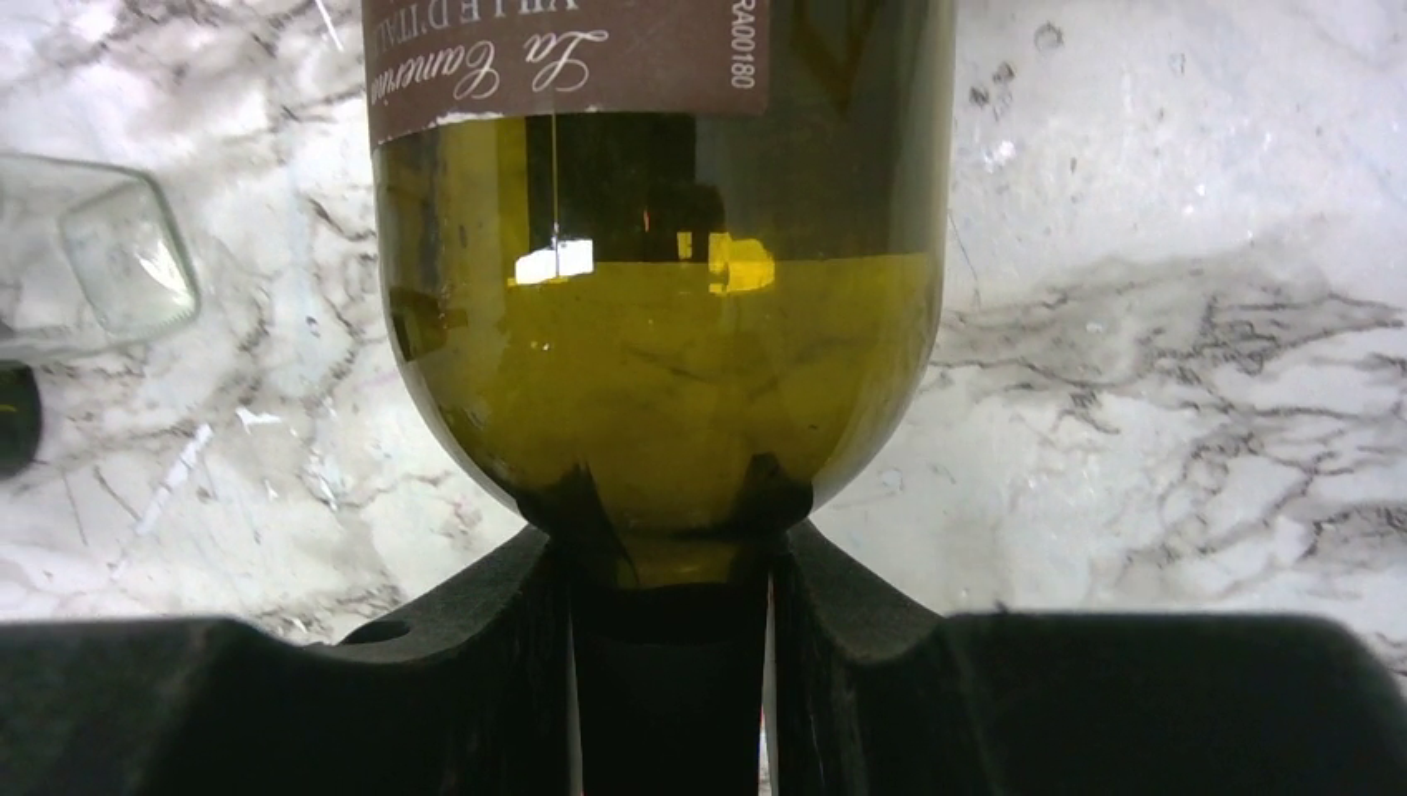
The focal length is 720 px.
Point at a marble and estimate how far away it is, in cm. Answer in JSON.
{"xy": [1140, 460], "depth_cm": 17.9}
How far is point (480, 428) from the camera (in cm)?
8.3
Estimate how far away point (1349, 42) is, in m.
0.153
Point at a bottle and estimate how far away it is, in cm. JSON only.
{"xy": [661, 165], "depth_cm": 6.7}
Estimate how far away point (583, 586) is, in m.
0.098
